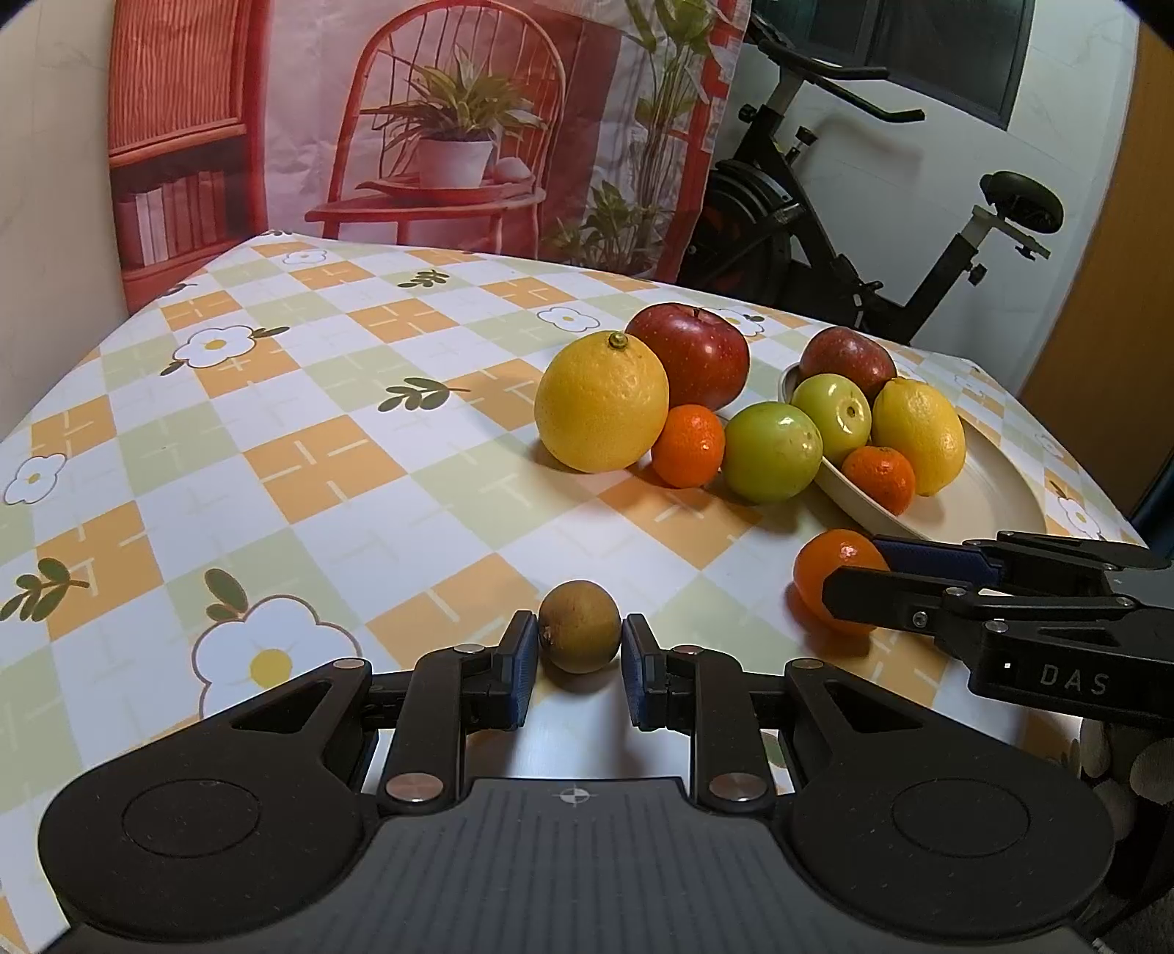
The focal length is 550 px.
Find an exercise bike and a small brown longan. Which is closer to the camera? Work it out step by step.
Exercise bike: pixel (817, 227), depth ≈ 112.4 cm
Small brown longan: pixel (580, 634), depth ≈ 14.7 cm
Depths: 14.7 < 112.4
Closer: small brown longan
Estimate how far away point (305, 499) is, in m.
0.200
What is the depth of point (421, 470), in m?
0.224
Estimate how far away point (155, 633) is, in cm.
13.9
